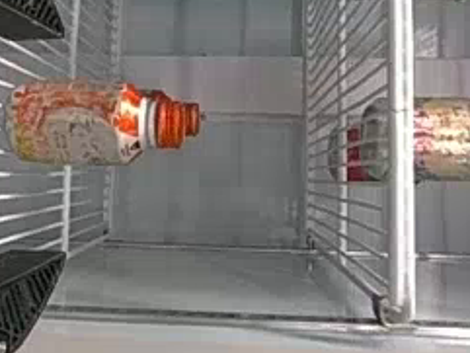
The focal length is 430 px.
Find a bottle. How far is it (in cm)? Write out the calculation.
Position in the image: (78, 121)
Opposite edges: (103, 84), (103, 164)
Span in pixels = 164 - 84 = 80 px
True span: about 6.1 cm
Depth = focal length * true span / span in pixels = 430 * 6.1 / 80 = 32.8 cm
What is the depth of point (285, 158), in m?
0.61
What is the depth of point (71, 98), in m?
0.32
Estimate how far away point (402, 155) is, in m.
0.26
